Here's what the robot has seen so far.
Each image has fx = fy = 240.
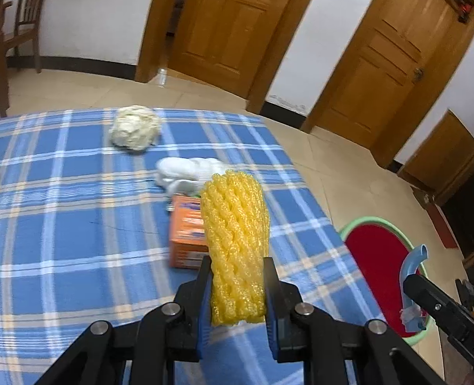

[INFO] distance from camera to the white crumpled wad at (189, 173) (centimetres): 24
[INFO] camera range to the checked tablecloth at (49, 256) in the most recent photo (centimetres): 16
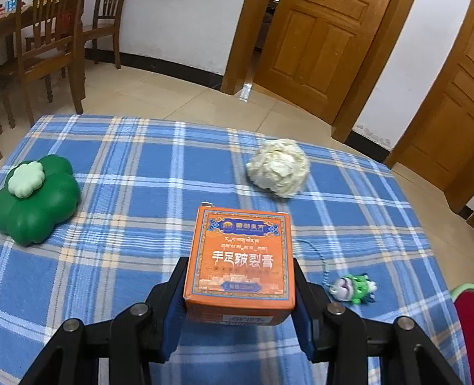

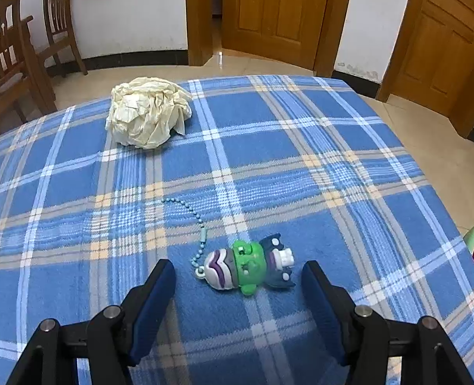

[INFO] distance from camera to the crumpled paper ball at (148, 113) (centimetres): 16
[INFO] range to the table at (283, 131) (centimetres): 20
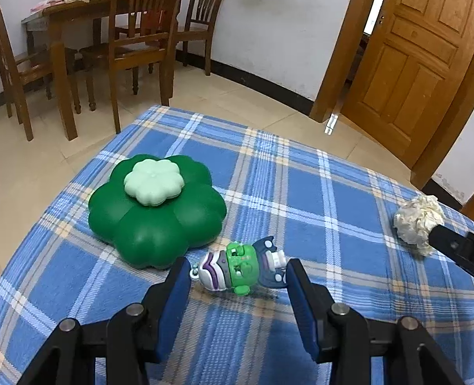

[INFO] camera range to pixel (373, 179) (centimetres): 26
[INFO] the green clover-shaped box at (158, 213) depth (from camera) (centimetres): 14
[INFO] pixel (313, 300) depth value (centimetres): 8
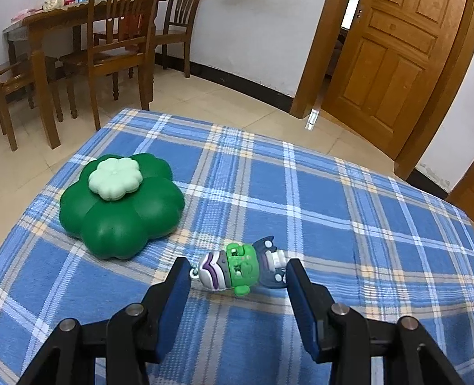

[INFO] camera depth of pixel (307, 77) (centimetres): 147
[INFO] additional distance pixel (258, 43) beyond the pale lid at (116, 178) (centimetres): 137
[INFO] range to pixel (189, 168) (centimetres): 22
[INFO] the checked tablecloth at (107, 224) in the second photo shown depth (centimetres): 18
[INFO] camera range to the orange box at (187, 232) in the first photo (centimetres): 18
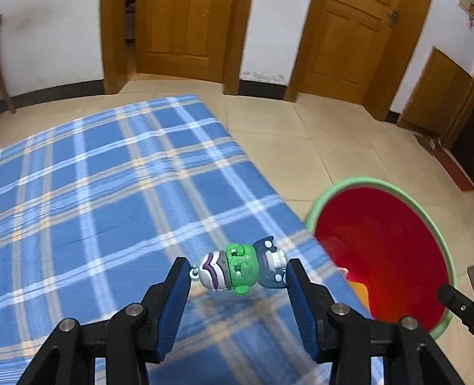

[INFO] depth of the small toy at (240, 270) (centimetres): 11
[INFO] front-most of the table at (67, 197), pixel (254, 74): table at (67, 197)
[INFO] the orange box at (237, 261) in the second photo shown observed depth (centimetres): 10
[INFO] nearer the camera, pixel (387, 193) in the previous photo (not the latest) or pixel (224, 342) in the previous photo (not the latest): pixel (224, 342) in the previous photo (not the latest)
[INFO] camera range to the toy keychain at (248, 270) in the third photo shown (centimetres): 11
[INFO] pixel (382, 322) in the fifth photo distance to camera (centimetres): 7
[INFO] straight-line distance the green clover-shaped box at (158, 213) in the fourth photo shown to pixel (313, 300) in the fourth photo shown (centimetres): 10
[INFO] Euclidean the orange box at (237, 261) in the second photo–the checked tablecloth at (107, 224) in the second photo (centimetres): 14
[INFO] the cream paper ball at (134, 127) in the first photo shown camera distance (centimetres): 26
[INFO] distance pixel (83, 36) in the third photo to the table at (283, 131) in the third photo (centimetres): 212
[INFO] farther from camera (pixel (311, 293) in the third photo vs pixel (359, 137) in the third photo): pixel (359, 137) in the third photo
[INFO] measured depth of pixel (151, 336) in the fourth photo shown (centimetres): 6
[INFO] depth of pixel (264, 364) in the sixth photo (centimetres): 13
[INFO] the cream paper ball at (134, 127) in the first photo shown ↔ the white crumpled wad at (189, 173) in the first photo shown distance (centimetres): 9
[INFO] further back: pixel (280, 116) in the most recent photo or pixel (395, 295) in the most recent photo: pixel (280, 116) in the most recent photo
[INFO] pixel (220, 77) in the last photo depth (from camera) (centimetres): 171
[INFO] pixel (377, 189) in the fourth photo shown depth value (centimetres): 24
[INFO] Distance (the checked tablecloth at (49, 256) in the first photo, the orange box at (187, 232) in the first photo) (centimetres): 14
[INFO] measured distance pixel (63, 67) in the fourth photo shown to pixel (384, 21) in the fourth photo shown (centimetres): 207
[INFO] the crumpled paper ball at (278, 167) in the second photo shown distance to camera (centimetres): 22
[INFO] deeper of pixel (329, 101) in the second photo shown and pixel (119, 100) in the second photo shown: pixel (329, 101) in the second photo shown
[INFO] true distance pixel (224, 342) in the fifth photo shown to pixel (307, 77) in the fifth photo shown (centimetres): 169
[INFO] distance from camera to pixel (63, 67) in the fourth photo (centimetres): 79
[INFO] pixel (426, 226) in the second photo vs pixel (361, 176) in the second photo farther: pixel (426, 226) in the second photo
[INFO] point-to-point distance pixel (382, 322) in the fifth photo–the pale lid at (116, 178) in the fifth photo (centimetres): 16
